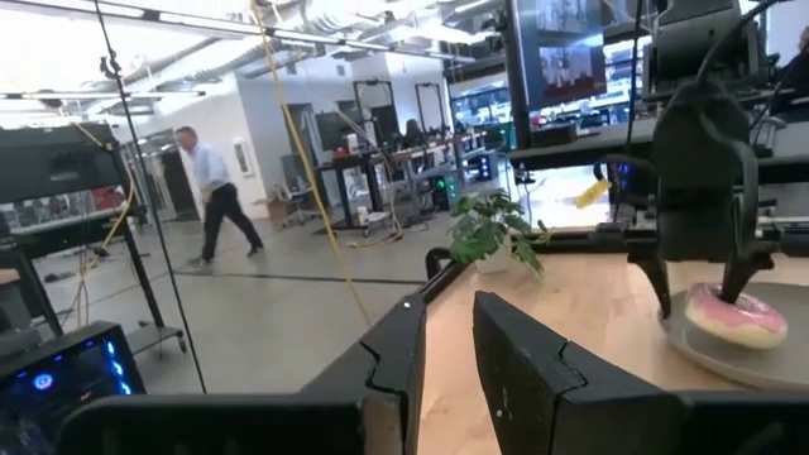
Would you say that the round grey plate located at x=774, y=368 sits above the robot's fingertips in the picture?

No.

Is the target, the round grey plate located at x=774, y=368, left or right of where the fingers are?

Easy: right.

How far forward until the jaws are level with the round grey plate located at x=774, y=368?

Something like 20.2cm.

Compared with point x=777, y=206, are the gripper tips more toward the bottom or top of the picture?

The gripper tips are nearer the bottom of the picture than point x=777, y=206.

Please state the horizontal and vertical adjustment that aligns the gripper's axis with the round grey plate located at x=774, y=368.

You'd move 31.5cm right and 18.2cm down.

